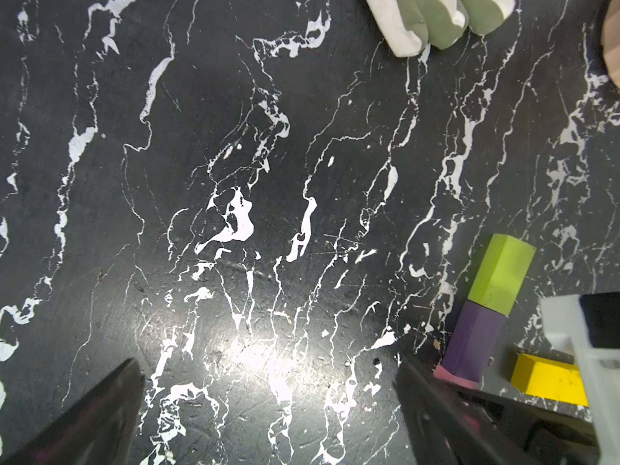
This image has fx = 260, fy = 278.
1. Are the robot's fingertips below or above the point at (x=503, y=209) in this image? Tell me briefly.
The robot's fingertips appear below the point at (x=503, y=209) in the image.
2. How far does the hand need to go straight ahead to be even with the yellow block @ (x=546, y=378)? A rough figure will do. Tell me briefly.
The yellow block @ (x=546, y=378) is 9 cm ahead.
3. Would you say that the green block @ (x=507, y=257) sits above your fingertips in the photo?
Yes.
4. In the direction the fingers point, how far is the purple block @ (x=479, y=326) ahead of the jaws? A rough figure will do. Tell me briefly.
Approx. 10 cm.
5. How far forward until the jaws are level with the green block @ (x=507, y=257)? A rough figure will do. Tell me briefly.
Approximately 12 cm.
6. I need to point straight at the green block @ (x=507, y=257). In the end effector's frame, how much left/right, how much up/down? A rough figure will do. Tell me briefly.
Shift 20 cm to the right and 3 cm down.
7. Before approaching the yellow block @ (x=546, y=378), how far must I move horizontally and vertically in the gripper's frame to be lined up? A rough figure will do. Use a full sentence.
The gripper should go 25 cm to the right and 13 cm down.
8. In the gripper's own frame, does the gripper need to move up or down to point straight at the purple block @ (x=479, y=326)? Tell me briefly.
The gripper should go down.
